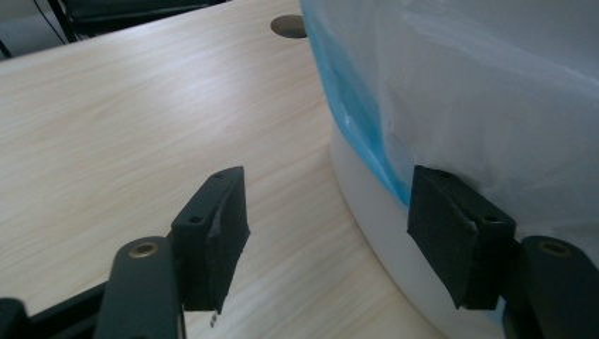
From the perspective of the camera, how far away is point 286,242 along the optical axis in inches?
6.93

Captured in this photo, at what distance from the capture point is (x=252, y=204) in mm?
191

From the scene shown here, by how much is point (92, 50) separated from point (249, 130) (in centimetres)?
18.0

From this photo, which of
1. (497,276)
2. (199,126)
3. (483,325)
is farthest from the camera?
(199,126)

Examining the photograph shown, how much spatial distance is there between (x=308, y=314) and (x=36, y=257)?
14.8 cm

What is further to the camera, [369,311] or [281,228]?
[281,228]

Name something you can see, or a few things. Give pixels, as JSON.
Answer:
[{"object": "bagged wall", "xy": [479, 85]}]

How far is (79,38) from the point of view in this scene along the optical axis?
0.83 meters

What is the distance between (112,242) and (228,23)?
249 mm

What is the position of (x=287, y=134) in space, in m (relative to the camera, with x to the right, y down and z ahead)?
(-0.009, -0.026, 0.228)

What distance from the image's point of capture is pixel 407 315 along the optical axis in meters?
0.15

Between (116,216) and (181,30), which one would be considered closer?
(116,216)

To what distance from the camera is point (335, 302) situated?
6.19 inches

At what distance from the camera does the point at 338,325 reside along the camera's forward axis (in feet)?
0.49

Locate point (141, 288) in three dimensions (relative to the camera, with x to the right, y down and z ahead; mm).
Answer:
(-29, 22, 56)

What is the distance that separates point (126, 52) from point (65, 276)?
0.21m

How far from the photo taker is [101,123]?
8.84 inches

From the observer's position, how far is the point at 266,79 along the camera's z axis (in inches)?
10.50
